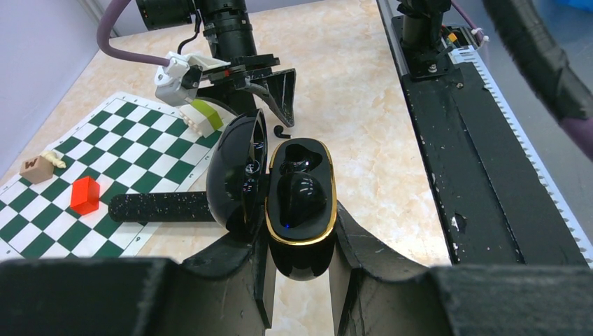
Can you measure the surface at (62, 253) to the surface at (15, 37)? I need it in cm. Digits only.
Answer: 49.9
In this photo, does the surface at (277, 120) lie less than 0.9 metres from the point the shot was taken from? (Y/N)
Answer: Y
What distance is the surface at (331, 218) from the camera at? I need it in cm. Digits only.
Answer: 9.4
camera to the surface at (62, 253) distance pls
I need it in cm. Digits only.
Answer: 40.8
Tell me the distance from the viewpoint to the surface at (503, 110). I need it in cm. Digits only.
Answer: 42.0
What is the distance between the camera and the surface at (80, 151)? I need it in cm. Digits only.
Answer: 53.4
